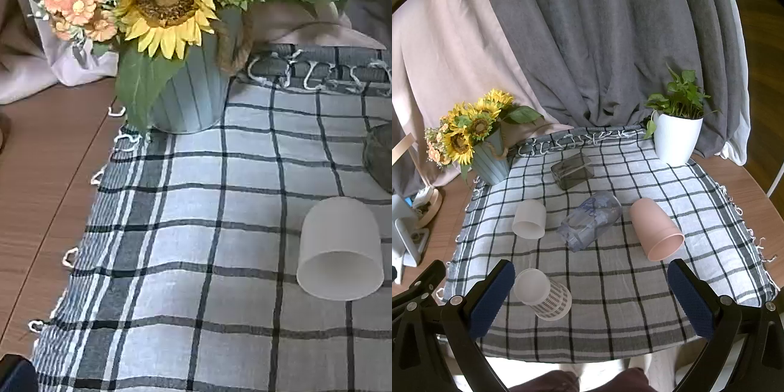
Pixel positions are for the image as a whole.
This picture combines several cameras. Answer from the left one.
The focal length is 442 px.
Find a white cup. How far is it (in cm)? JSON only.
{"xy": [340, 249], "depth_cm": 31.1}
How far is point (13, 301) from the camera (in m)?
0.371
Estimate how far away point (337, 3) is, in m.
0.488
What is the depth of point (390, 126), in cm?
42.8
